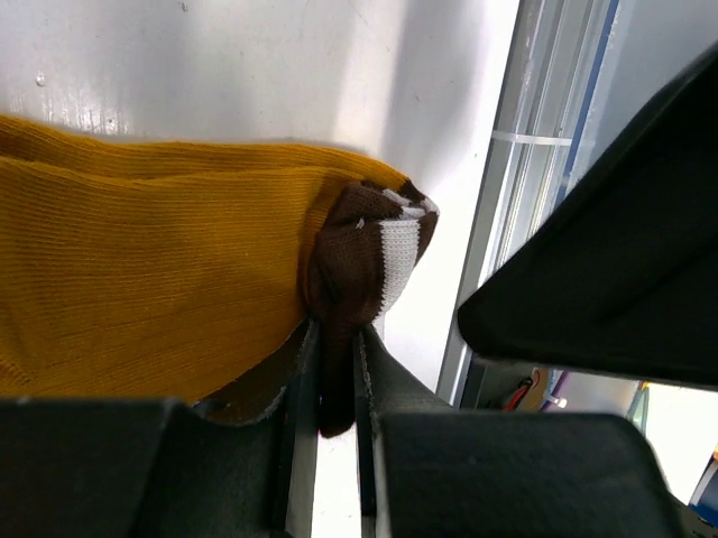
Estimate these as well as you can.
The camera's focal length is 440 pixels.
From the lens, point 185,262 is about 10.8 cm away.
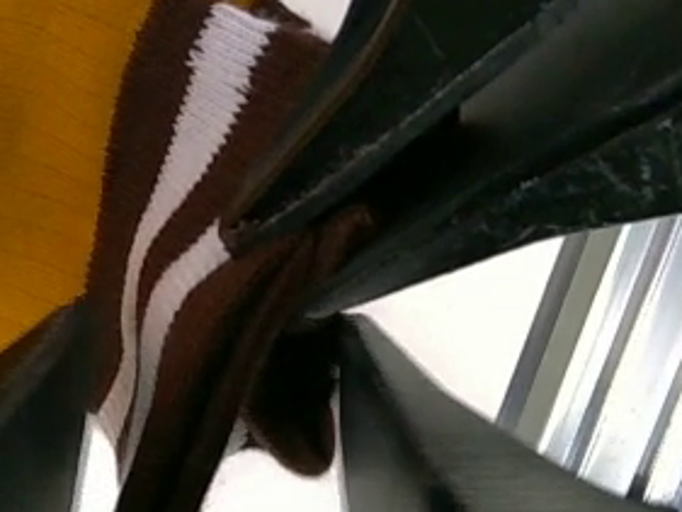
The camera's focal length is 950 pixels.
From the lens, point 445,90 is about 8.8 cm away.
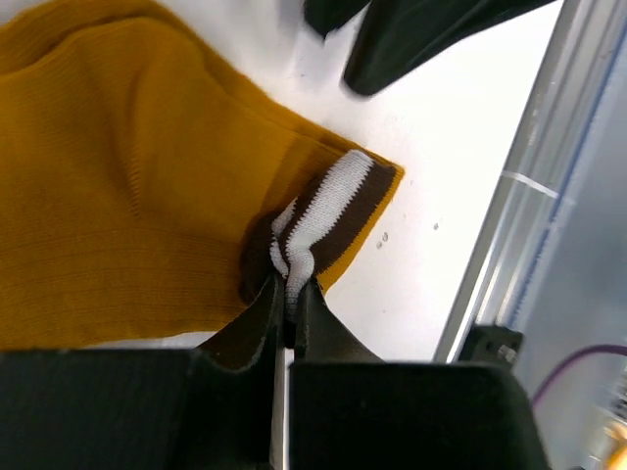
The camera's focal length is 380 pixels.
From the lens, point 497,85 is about 21.1 cm away.
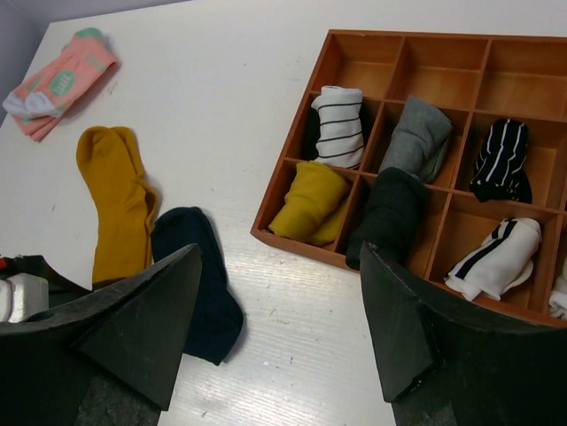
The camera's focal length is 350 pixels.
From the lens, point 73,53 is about 58.7 cm away.
